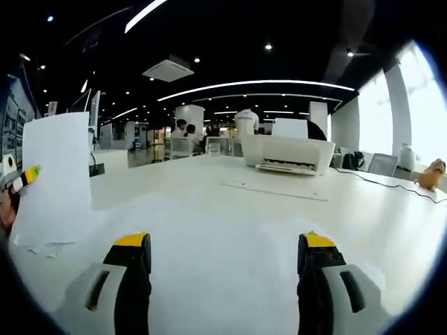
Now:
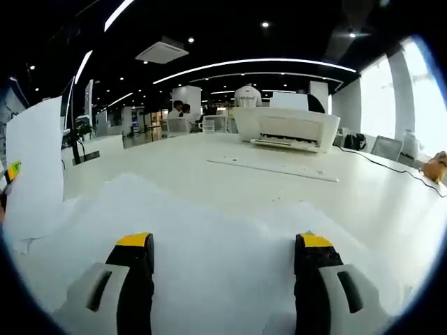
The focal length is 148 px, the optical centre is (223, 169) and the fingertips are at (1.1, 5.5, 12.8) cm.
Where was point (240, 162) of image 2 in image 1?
[246, 185]
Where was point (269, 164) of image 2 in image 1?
[271, 187]
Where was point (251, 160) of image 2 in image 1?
[255, 183]
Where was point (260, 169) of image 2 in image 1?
[264, 191]
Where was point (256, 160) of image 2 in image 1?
[260, 183]
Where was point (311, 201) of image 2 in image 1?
[310, 219]
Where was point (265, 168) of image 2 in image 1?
[268, 191]
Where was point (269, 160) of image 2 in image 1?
[272, 183]
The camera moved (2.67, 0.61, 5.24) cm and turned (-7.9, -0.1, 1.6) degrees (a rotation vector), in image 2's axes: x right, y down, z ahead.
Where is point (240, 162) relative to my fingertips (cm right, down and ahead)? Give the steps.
Match in image 1: (246, 185)
Lens distortion: small
With the camera's turn undone = (246, 185) rotated by (7.9, 0.1, -1.6) degrees = (246, 164)
Shift in x = 246 − 240 = 6 px, too small to triangulate
Depth by eye ≈ 34.1 cm
Right of the camera = (x − centre x) × depth ÷ focal length = (240 − 223) × 34.1 ÷ 148 = 3.9 cm
Down from the camera = (y − centre y) × depth ÷ focal length = (162 − 169) × 34.1 ÷ 148 = -1.6 cm
Offset = (right, down, depth) − fingertips = (3.9, -1.6, 34.1) − (1.1, 5.5, 12.8) = (2.8, -7.1, 21.3) cm
Between the fingers? no
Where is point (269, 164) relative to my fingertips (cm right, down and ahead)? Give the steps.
Match in image 1: (271, 187)
Lens distortion: small
With the camera's turn undone = (271, 187) rotated by (7.9, 0.1, -1.6) degrees = (271, 165)
Shift in x = 271 − 269 = 2 px, too small to triangulate
Depth by eye ≈ 32.8 cm
Right of the camera ≈ 10.4 cm
Down from the camera ≈ -1.2 cm
Offset = (right, down, depth) − fingertips = (10.4, -1.2, 32.8) − (1.1, 5.5, 12.8) = (9.3, -6.7, 20.0) cm
Between the fingers? no
